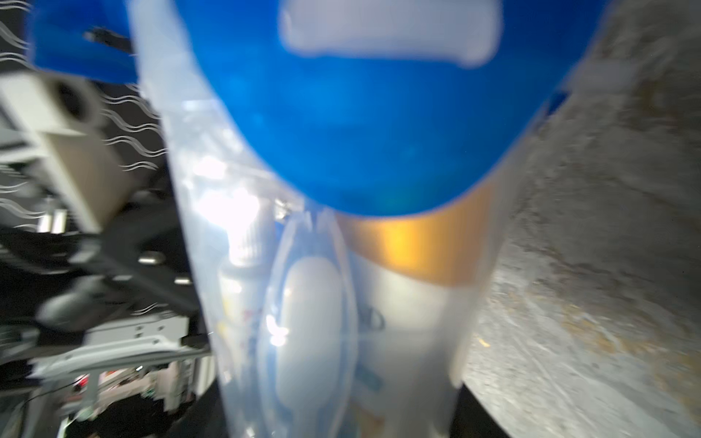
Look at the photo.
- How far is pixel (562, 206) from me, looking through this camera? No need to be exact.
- ~17 cm
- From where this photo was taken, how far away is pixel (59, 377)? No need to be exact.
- ~32 cm
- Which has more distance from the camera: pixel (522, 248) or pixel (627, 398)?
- pixel (522, 248)
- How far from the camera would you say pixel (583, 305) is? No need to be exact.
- ~16 cm
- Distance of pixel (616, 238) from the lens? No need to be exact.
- ~15 cm
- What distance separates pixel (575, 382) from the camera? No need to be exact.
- ~15 cm
